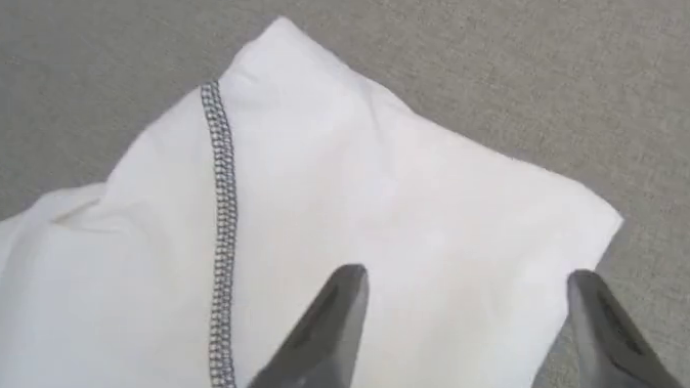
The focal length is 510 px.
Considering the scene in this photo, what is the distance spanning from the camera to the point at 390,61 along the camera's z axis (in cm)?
24.3

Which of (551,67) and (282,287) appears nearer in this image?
(282,287)

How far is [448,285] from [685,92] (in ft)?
0.482

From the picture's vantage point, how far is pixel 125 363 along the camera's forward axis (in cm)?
17.3

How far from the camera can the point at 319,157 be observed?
0.187 metres

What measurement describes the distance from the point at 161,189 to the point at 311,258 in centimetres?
6.1

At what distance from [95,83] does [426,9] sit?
16.3 cm

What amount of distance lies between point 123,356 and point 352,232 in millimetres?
83

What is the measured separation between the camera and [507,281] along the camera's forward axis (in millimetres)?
162

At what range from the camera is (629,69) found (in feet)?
0.715

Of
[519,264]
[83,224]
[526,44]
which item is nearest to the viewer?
[519,264]

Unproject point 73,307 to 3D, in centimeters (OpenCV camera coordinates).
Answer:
(-8.7, 3.7, 18.0)

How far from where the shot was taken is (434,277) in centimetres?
16.9

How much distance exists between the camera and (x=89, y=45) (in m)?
0.283

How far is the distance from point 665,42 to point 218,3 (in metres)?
0.223

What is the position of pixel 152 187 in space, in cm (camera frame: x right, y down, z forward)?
(-6.7, -0.2, 19.8)

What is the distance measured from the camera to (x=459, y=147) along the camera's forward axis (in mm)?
186

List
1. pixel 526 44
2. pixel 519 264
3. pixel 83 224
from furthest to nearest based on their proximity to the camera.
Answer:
pixel 526 44, pixel 83 224, pixel 519 264

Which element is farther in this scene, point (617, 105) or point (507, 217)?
point (617, 105)

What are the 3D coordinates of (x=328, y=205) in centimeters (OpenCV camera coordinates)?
(-0.5, 0.4, 18.3)

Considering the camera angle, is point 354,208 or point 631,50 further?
point 631,50

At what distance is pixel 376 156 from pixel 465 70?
79 millimetres

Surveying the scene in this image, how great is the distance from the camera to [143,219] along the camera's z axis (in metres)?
0.192
